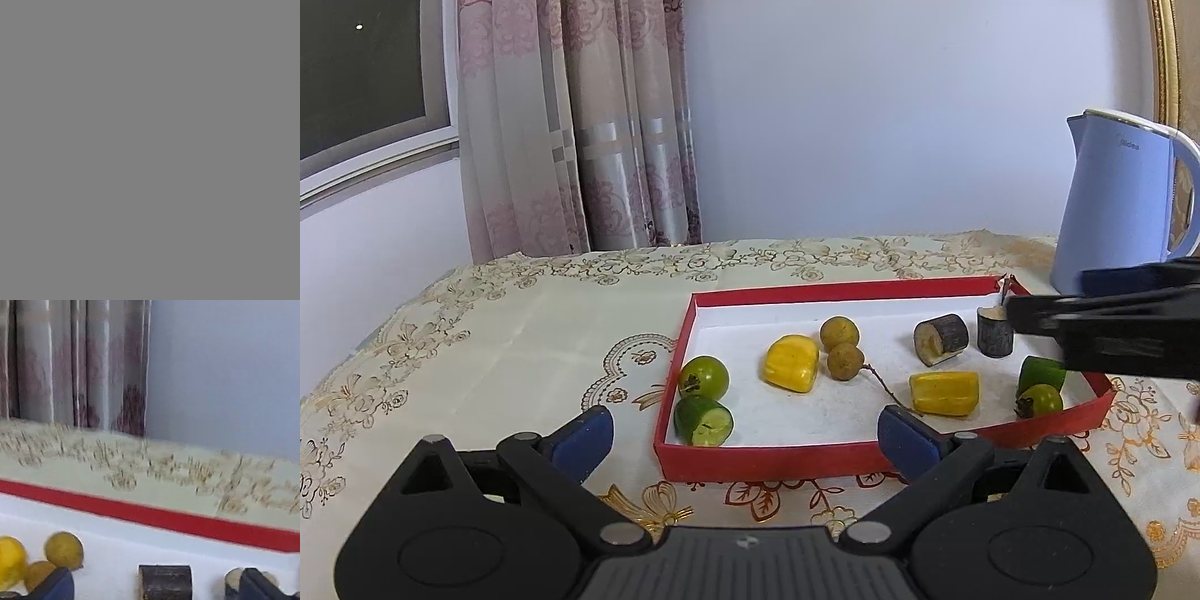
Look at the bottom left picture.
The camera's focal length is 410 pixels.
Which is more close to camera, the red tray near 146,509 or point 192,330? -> The red tray near 146,509.
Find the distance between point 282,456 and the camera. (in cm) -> 110.5cm.
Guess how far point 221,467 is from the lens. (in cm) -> 49.7cm.
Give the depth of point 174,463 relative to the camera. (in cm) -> 49.5cm.
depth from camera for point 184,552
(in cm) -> 33.1cm.
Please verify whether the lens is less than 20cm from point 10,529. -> No.
